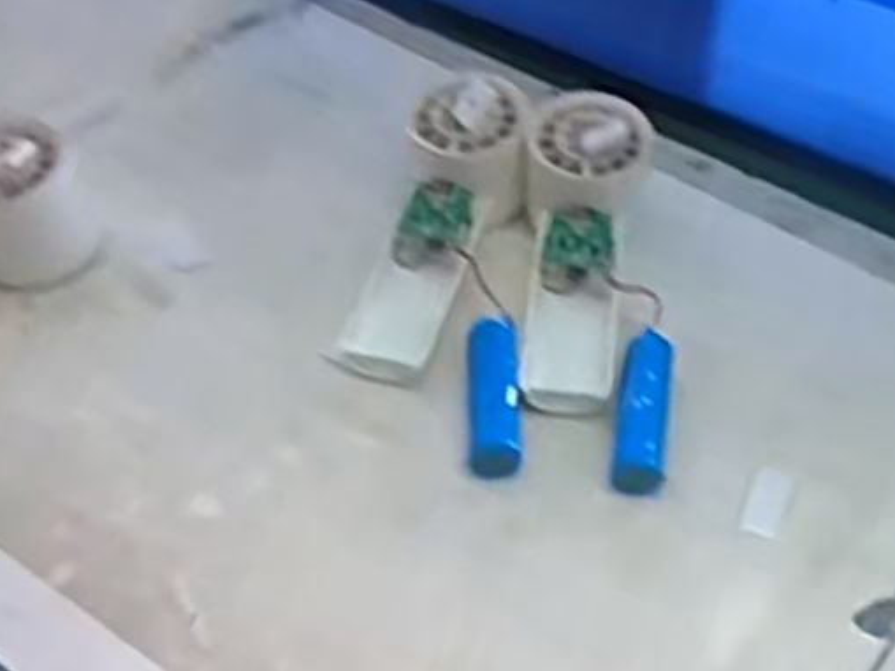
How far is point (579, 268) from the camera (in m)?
0.51
